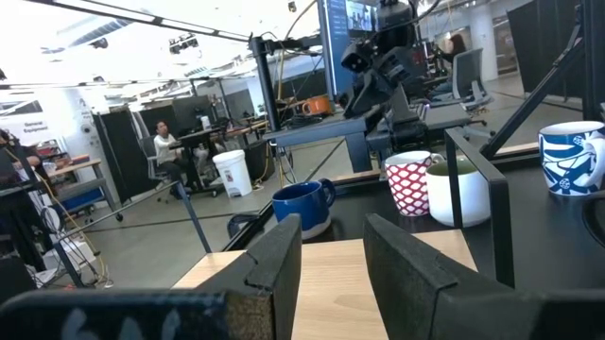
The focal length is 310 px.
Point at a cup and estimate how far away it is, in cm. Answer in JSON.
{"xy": [406, 165], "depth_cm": 53.9}
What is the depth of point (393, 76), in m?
0.50
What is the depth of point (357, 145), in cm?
110.2
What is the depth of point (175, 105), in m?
4.40
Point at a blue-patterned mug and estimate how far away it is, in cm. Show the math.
Position in the image: (572, 142)
Opposite edges: (571, 122), (571, 195)
Apparent span = 195 - 122 = 73 px
Real span ≈ 11.7 cm
Distance = focal length * real span / apparent span = 310 * 11.7 / 73 = 49.7 cm
